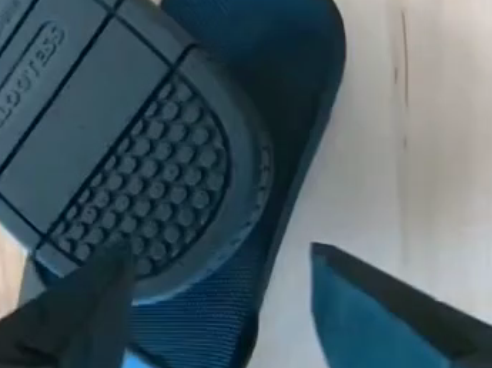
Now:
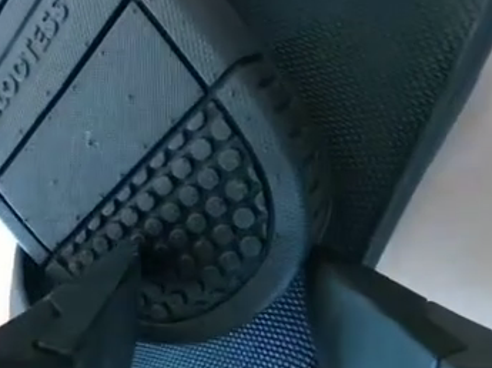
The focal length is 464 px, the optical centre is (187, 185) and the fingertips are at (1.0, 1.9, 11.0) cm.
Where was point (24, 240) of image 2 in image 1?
[19, 231]
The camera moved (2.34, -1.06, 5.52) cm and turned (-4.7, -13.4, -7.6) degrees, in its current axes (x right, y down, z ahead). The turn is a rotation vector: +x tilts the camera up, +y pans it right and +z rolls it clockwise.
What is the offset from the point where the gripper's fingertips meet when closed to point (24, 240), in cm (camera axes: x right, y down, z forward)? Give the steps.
In image 1: (19, 231)
Lens distortion: small
Without the rotation = (19, 231) rotated by (4.7, 13.4, 7.6) degrees = (132, 177)
Parallax in x = 132 - 24 = 108 px
Pixels from centre = 132 - 187 = -55 px
Depth = (focal length * move right - pixels from centre * move ahead) / parallax = (464 * 2.34 - (-55) * 5.52) / 108 = (1085.76 - (-303.6)) / 108 = 1389.36 / 108 = 12.9 cm
Right of the camera = (x - centre x) * depth / focal length = (24 - 187) * 12.9 / 464 = -4.5 cm
Down from the camera = (y - centre y) * depth / focal length = (240 - 185) * 12.9 / 464 = 1.5 cm
From the fingertips = (right, down, depth) - fingertips = (-4.5, 1.5, 12.9) - (1.0, 1.9, 11.0) = (-5.5, -0.4, 1.9) cm
Is that point where the fingertips would close? no
